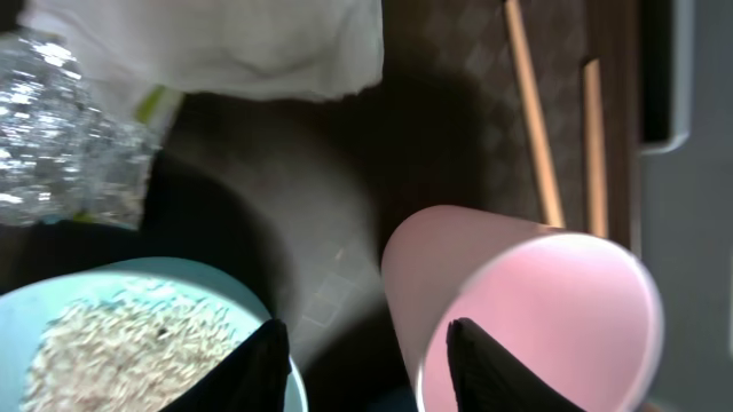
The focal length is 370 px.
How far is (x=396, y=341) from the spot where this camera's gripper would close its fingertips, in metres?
0.101

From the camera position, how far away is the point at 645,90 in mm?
170

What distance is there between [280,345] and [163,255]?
97 mm

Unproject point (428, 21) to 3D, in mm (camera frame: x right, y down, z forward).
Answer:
(26, -79, 159)

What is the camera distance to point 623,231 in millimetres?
193

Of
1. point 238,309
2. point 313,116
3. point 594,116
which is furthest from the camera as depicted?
point 594,116

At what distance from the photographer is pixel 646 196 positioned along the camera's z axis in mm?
183

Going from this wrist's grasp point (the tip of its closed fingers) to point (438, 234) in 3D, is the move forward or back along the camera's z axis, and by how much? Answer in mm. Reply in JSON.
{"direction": "forward", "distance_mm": 40}

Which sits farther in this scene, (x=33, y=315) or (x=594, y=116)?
(x=594, y=116)

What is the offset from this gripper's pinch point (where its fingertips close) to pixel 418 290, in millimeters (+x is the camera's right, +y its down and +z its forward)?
(16, -8, 18)

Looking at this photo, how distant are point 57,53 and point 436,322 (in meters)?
0.136

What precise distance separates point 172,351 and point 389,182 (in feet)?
0.385

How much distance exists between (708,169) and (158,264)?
224 mm

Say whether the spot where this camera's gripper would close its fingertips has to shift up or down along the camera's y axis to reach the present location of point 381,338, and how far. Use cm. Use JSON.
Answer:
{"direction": "down", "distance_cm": 3.3}

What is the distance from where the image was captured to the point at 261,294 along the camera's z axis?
169 millimetres

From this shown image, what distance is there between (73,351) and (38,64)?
0.349 ft

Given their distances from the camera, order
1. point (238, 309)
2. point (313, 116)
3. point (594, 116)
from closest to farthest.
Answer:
point (238, 309) < point (313, 116) < point (594, 116)

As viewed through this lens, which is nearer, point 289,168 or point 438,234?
point 438,234

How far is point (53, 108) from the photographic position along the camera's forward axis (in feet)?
0.377

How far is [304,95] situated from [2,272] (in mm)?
138

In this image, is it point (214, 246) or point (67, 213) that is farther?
point (214, 246)

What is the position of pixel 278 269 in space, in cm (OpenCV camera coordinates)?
(-4.1, 2.9, 16.8)

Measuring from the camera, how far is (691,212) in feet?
0.542

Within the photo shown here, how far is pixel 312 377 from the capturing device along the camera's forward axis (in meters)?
0.183

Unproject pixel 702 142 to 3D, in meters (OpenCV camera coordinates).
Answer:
(0.139, -0.027, 0.154)

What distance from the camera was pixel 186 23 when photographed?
0.120 metres

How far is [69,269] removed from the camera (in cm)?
15.0
